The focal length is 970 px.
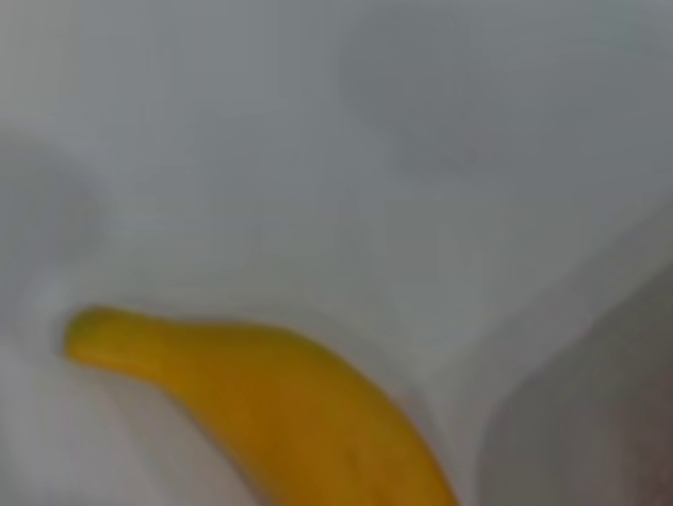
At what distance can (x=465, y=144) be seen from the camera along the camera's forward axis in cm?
23.8

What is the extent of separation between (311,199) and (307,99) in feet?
0.079

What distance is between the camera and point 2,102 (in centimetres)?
21.5

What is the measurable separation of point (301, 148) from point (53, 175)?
2.26 inches

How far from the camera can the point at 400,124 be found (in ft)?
0.770

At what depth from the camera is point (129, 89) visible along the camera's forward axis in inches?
8.71

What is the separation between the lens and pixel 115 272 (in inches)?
8.49

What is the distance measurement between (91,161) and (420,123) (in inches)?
3.09

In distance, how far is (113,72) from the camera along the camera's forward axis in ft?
0.725

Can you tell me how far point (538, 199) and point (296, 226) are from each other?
60 millimetres

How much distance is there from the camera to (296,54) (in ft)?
0.758

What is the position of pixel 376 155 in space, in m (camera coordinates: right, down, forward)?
(0.009, -0.023, 0.232)

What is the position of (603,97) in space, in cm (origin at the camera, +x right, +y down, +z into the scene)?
(6.6, -3.8, 24.8)

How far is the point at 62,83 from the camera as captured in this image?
21.8 cm

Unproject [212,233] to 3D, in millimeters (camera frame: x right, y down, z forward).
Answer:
(-28, -5, 221)

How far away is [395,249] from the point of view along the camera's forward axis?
231 millimetres

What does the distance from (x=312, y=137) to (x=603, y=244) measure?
0.076m

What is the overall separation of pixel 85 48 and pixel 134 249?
4.7 centimetres
